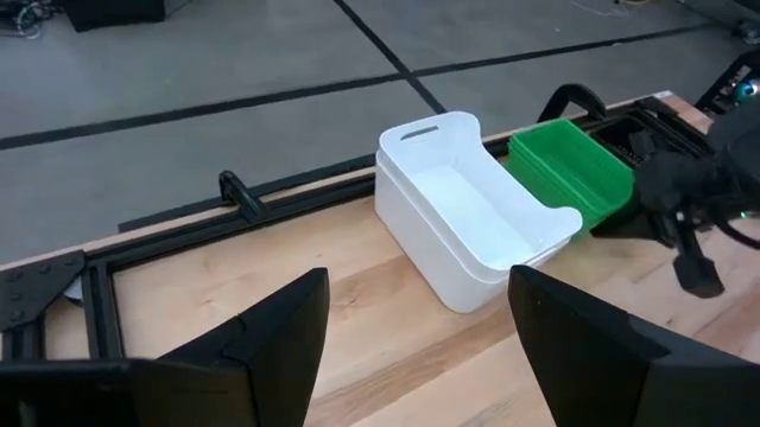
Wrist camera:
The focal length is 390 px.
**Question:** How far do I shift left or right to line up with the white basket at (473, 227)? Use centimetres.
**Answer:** right 10

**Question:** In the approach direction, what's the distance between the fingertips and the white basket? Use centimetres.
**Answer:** 35

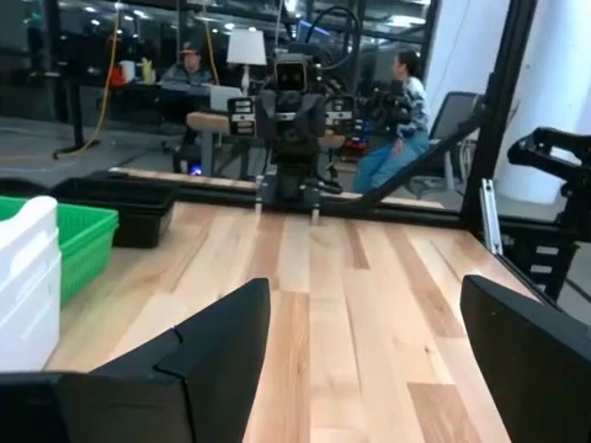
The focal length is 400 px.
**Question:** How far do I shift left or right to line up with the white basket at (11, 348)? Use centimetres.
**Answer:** left 23

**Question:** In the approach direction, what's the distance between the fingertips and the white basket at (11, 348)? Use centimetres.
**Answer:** 13

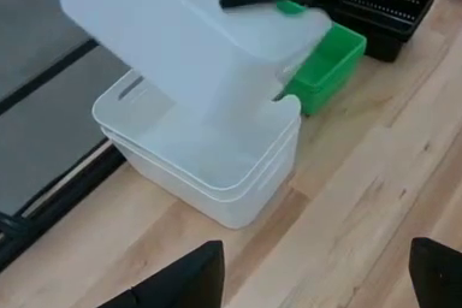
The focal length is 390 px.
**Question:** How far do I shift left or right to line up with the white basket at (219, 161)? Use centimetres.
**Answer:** left 9

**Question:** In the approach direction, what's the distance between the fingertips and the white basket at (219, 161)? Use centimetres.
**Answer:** 38

